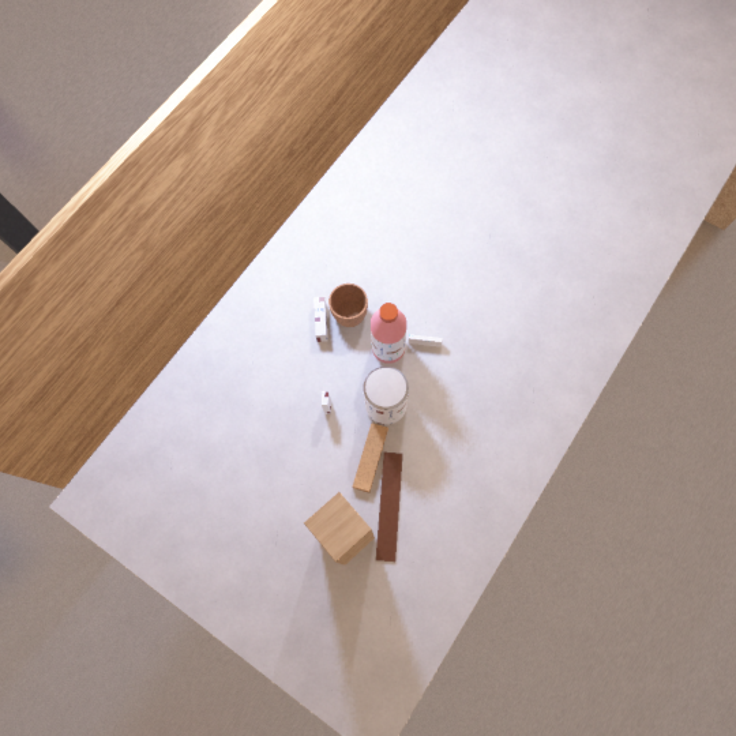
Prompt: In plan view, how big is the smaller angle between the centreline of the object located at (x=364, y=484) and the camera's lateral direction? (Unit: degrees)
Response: 74 deg

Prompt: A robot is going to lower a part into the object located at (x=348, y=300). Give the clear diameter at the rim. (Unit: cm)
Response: 6 cm

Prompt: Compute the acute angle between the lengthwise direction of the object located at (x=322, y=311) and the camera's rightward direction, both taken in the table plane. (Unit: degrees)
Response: 86 deg

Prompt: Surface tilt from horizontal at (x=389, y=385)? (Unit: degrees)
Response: 0 deg

